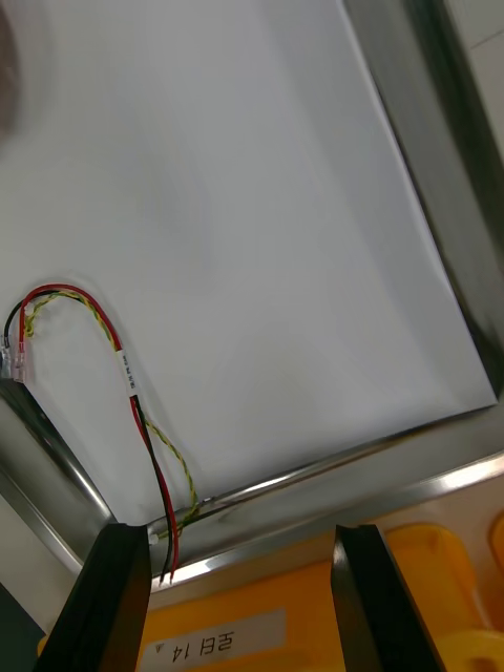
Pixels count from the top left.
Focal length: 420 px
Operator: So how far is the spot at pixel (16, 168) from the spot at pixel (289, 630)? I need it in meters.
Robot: Approximately 0.26m.
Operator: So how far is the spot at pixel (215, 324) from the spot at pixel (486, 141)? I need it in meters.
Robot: Approximately 0.13m.
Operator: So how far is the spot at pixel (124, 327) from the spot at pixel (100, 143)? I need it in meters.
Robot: Approximately 0.08m.
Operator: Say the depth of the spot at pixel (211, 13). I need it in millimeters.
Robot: Maybe 154mm.
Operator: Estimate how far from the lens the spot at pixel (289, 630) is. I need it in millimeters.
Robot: About 212mm.
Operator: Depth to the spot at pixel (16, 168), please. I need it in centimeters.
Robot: Roughly 18cm.
